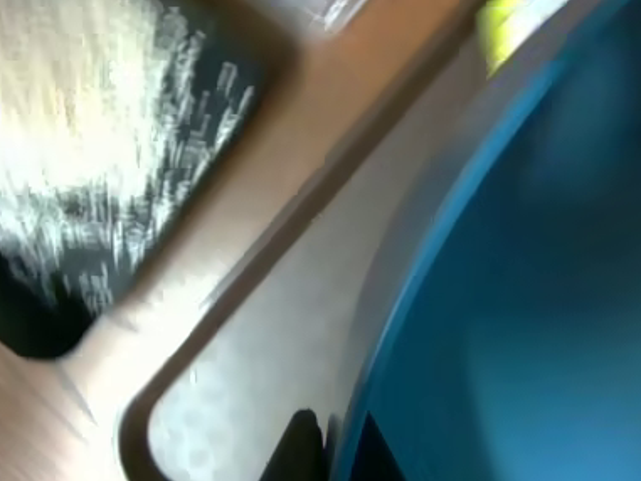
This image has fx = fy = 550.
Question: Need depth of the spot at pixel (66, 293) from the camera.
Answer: About 29.8 cm.

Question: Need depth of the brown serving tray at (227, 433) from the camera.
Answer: About 30.2 cm.

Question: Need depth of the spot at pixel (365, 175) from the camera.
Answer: About 27.7 cm.

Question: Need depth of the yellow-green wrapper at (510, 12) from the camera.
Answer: About 24.6 cm.

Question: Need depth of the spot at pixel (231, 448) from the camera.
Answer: About 30.4 cm.

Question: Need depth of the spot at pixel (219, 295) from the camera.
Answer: About 29.2 cm.

